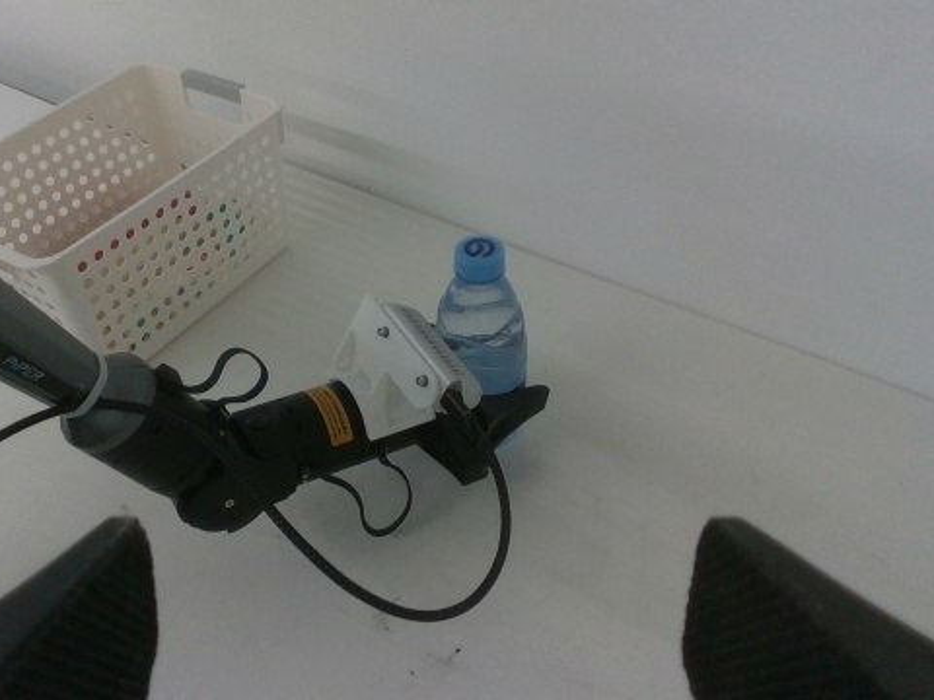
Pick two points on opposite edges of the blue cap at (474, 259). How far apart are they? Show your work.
Physical span ~ 3.0 cm
Endpoints: (454, 259), (504, 259)
Span in pixels = 504 - 454 = 50 px
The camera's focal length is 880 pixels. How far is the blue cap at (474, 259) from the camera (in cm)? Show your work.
Distance from the camera = focal length * physical span / span in pixels = 880 * 3.0 / 50 = 52.8 cm
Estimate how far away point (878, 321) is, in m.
0.63
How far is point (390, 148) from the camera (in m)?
0.85
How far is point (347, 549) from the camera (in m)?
0.58
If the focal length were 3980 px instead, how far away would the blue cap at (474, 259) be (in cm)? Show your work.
Distance from the camera = focal length * physical span / span in pixels = 3980 * 3.0 / 50 = 238.8 cm
